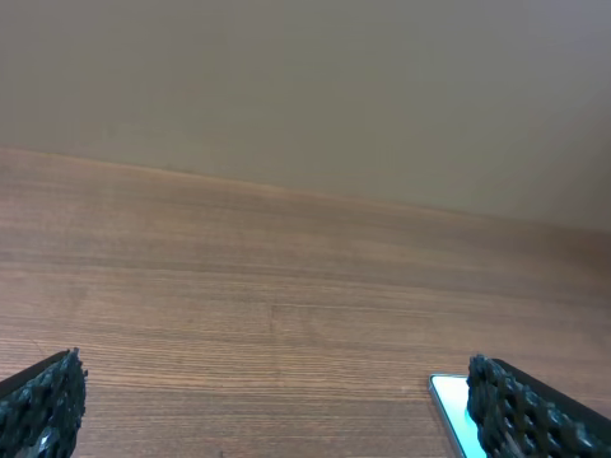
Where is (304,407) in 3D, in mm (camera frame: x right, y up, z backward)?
(-1, -130, -299)

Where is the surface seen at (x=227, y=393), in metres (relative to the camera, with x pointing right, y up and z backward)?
(-0.057, -0.118, -0.293)

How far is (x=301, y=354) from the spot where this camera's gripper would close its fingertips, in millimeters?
260

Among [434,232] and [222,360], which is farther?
[434,232]

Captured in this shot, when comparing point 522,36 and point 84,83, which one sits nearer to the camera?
point 84,83

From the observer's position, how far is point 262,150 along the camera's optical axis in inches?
24.13

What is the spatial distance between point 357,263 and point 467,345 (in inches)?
5.84

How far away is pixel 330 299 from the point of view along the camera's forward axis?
1.379 feet

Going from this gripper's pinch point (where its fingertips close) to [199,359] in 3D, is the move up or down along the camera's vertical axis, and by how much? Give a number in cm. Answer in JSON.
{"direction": "down", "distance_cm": 6.6}

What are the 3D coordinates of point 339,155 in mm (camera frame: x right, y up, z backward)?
(51, 113, -640)

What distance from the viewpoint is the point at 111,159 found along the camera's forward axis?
0.58m

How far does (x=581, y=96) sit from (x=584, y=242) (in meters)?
0.25

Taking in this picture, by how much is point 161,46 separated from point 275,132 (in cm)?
18.9

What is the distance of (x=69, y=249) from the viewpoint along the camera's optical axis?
387 millimetres

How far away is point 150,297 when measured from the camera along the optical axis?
359 mm

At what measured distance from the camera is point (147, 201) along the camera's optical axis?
0.51 m

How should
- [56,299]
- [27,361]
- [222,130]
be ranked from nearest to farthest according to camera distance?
[27,361]
[56,299]
[222,130]

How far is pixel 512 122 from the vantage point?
0.67m

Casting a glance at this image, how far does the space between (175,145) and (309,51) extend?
0.23m

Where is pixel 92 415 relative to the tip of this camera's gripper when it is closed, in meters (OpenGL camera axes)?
(-0.129, -0.084, -0.158)

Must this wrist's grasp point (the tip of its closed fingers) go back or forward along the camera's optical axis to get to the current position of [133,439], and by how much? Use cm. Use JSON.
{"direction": "forward", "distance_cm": 15.2}

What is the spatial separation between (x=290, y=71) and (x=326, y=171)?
0.521 feet

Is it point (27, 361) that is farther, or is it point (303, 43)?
point (303, 43)

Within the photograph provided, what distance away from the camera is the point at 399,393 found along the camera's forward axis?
0.33 meters

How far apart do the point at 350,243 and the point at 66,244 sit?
1.067ft

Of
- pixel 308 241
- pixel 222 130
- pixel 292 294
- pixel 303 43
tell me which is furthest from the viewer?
pixel 222 130

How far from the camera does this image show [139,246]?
42.1 cm
